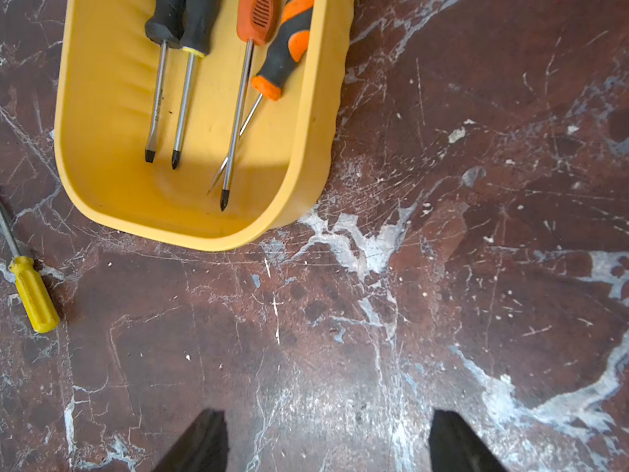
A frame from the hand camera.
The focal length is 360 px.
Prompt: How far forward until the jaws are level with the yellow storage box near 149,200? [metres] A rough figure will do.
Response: Around 0.16 metres to go.

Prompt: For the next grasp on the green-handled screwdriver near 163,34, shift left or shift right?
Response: Left, I think.

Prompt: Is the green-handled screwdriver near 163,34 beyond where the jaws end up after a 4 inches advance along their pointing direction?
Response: Yes.

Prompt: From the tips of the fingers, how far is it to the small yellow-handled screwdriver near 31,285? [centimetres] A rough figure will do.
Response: It's 32 centimetres.

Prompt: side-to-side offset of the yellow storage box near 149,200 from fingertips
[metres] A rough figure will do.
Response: Roughly 0.12 metres to the left.

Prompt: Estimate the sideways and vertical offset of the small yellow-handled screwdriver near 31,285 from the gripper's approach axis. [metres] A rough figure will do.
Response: It's 0.25 metres to the left and 0.10 metres down in the gripper's frame.

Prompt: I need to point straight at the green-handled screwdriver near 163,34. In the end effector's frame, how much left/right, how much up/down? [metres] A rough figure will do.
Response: To line the gripper up with the green-handled screwdriver near 163,34 in its own frame, it should move 0.11 metres to the left and 0.08 metres up.

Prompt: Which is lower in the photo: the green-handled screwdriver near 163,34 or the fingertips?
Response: In the photo, the fingertips appear lower than the green-handled screwdriver near 163,34.

